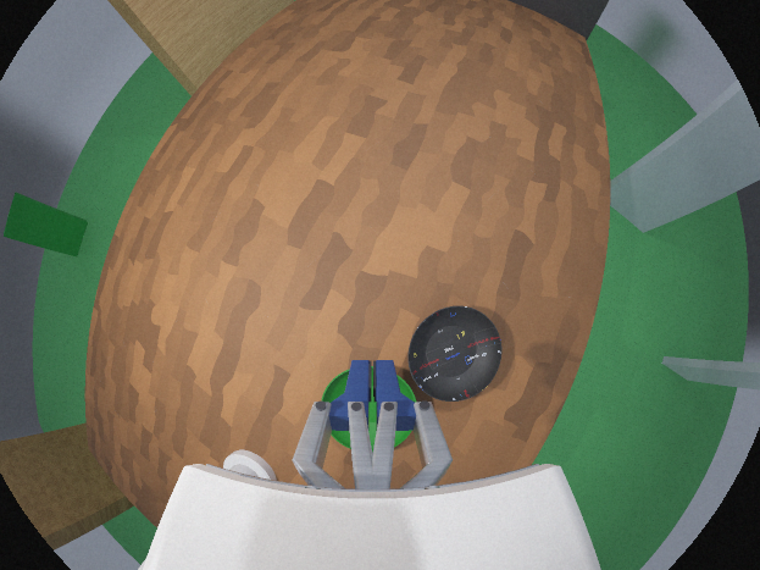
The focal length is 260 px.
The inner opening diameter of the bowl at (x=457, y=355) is 11.3 cm.
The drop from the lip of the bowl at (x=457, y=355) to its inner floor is 2.8 cm.
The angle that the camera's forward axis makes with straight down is 7°.
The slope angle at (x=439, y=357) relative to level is 0°.
